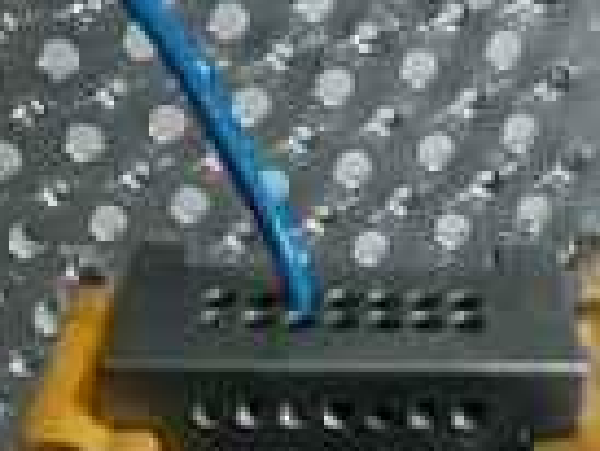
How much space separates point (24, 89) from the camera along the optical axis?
1.008 ft

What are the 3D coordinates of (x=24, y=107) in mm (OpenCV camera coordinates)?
(-64, -28, 309)

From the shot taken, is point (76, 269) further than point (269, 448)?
Yes

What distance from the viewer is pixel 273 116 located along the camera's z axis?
30.8 centimetres

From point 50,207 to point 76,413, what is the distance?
0.20 meters

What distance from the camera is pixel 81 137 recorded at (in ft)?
1.02

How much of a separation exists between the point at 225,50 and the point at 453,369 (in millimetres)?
198

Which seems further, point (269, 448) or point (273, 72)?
point (273, 72)

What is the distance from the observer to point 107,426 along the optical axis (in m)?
0.12

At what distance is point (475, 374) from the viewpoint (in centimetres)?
11.6

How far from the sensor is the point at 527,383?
0.12 metres

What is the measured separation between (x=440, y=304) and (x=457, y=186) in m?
0.19

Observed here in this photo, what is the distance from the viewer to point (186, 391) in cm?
11.8

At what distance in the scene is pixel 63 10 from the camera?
301 mm

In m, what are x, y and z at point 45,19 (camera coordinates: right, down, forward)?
(-0.058, -0.047, 0.302)

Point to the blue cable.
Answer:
(137, 2)

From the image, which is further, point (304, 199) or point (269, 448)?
point (304, 199)

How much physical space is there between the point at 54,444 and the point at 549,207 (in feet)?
0.71

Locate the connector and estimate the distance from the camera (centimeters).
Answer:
[335,352], 11.7 centimeters
